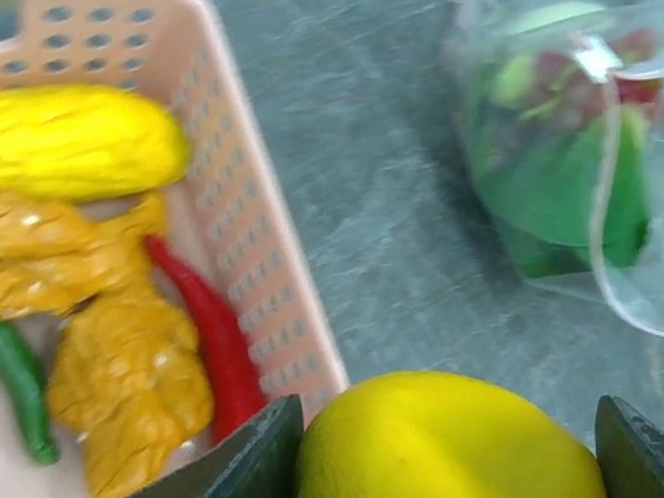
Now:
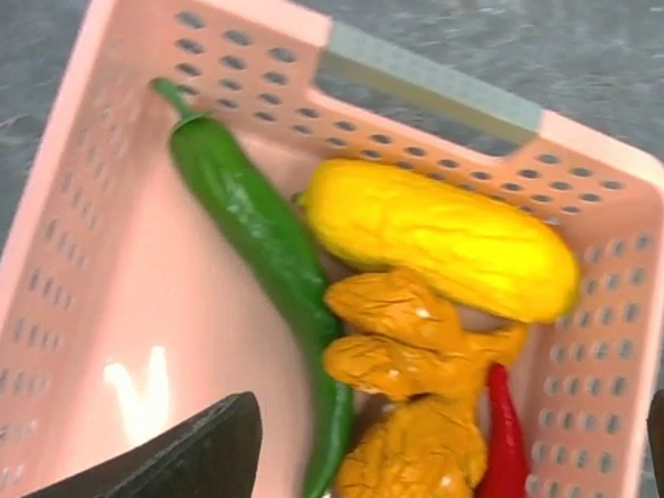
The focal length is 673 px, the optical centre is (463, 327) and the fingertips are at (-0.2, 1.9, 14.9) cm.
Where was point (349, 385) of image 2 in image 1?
out of view
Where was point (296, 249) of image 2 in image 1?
out of view
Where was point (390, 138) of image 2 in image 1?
out of view
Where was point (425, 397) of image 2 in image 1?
[96, 299]
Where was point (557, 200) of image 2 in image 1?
[112, 60]
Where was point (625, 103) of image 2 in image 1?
out of view
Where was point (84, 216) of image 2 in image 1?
out of view
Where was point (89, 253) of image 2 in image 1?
out of view
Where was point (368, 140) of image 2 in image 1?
out of view
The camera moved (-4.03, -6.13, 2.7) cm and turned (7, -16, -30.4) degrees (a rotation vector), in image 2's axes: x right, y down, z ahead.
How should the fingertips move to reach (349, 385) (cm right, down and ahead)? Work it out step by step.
Same point in image 1: out of view, so can't triangulate
Depth ≈ 26.8 cm
Right of the camera = (x − centre x) × depth ÷ focal length = (349 − 463) × 26.8 ÷ 673 = -4.5 cm
Down from the camera = (y − centre y) × depth ÷ focal length = (385 − 327) × 26.8 ÷ 673 = 2.3 cm
From the fingertips = (right, down, depth) − fingertips = (-4.5, 2.3, 26.8) − (-0.2, 1.9, 14.9) = (-4.3, 0.4, 11.9) cm
Would the fingertips close on that exact spot? no
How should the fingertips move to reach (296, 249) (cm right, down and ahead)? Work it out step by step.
Same point in image 1: out of view, so can't triangulate
Depth ≈ 25.8 cm
Right of the camera = (x − centre x) × depth ÷ focal length = (296 − 463) × 25.8 ÷ 673 = -6.4 cm
Down from the camera = (y − centre y) × depth ÷ focal length = (249 − 327) × 25.8 ÷ 673 = -3.0 cm
From the fingertips = (right, down, depth) − fingertips = (-6.4, -3.0, 25.8) − (-0.2, 1.9, 14.9) = (-6.2, -4.9, 10.9) cm
Would the fingertips close on that exact spot? no
